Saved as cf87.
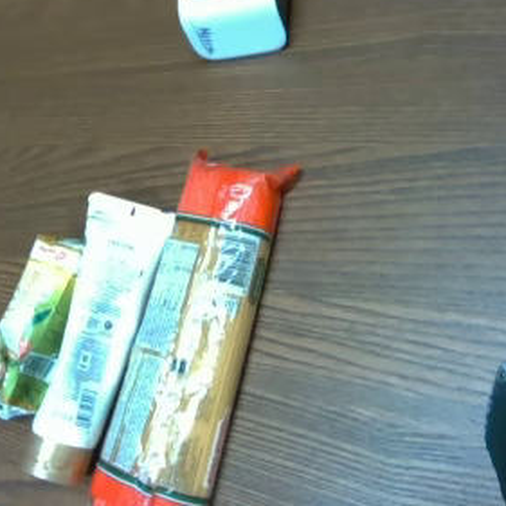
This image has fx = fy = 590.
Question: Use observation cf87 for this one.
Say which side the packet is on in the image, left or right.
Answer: left

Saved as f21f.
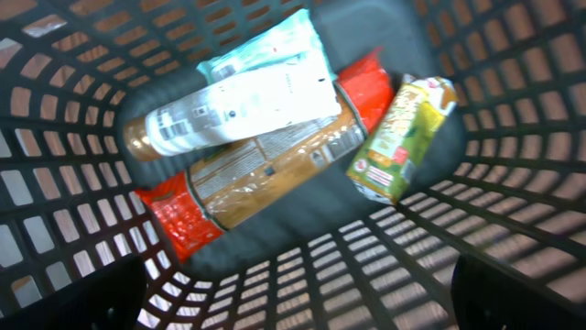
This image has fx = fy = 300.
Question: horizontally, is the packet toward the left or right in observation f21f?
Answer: right

